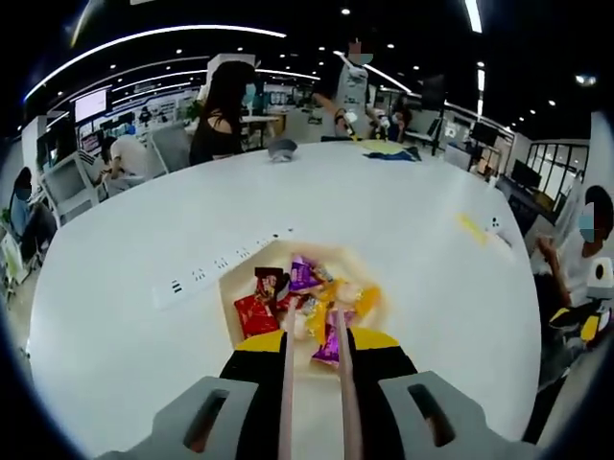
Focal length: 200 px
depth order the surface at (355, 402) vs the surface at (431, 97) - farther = the surface at (431, 97)
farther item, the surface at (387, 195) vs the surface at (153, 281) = the surface at (387, 195)
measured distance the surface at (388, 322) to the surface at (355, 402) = 8 inches
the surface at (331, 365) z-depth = 7 inches
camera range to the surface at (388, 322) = 10 inches
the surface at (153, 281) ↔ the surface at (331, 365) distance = 12 inches
